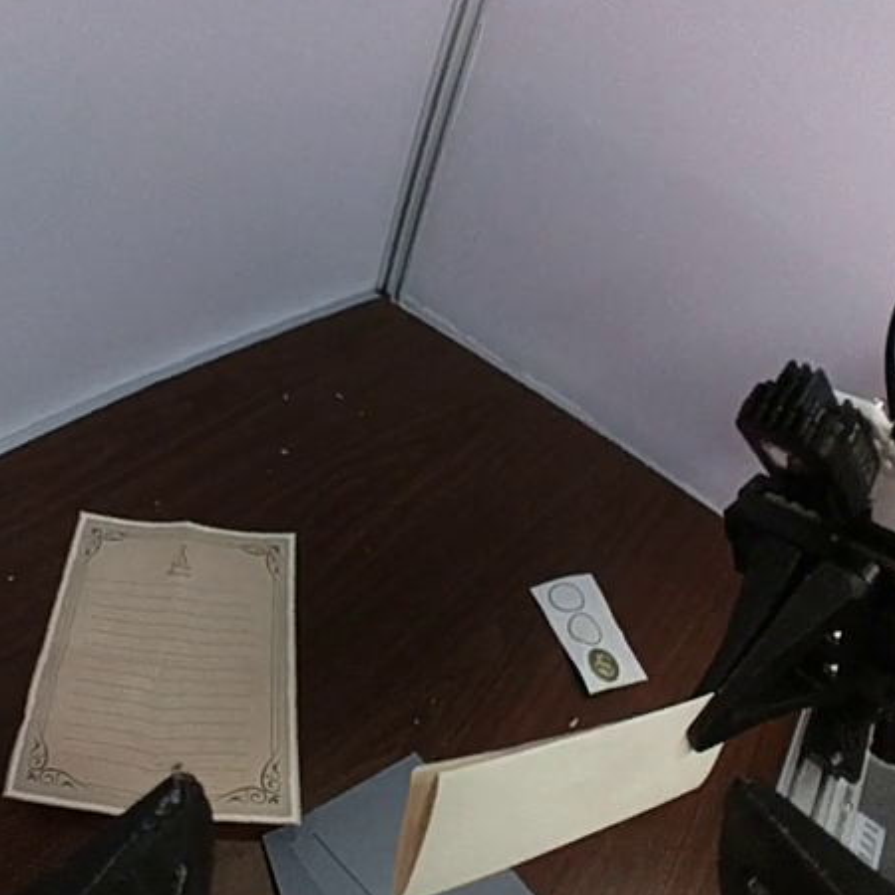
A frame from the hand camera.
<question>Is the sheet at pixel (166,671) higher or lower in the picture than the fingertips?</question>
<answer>higher</answer>
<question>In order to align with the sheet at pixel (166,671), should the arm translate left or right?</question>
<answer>left</answer>
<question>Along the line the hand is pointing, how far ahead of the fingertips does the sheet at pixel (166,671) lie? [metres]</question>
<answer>roughly 0.263 m</answer>
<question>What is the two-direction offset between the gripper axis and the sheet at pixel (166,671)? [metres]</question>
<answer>0.207 m left, then 0.212 m down</answer>
